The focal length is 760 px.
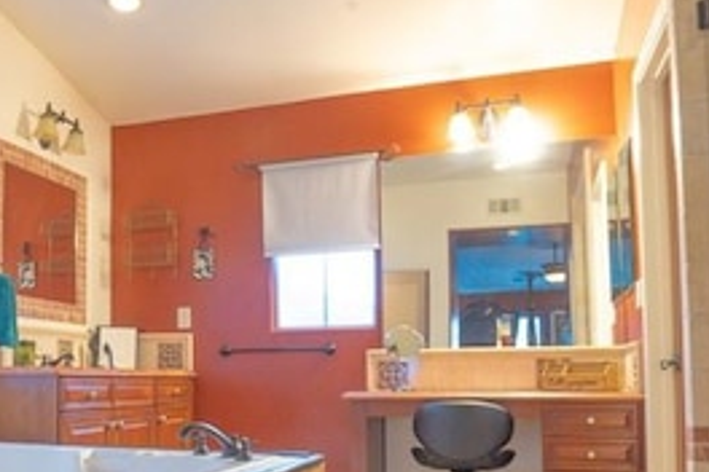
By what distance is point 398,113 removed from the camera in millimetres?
4362

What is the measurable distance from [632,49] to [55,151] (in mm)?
2765

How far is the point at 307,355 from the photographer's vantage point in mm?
4174

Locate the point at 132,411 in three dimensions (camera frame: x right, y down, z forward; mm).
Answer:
(-1081, 856, 3488)

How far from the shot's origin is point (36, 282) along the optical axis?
3689mm

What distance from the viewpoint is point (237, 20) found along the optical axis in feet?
12.6

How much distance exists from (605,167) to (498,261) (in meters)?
0.66

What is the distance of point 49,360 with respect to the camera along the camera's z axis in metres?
3.62

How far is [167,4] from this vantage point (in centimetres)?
370

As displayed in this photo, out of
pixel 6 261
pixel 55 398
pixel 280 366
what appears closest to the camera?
pixel 55 398

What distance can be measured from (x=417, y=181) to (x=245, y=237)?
38.7 inches

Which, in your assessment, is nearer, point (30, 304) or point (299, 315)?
point (30, 304)

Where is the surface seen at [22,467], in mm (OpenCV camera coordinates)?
(-1212, 848, 2515)

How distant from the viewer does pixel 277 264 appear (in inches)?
170

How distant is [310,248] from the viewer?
4.25m

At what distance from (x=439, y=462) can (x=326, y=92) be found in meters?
2.14

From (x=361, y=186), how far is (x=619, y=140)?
122 centimetres

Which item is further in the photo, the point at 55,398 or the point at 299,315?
the point at 299,315

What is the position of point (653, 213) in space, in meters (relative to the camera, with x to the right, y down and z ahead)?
(1.06, -0.06, 3.16)

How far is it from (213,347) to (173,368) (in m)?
0.28

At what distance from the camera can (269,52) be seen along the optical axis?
4.06m

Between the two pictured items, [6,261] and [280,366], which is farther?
[280,366]

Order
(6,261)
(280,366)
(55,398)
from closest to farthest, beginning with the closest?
(55,398), (6,261), (280,366)
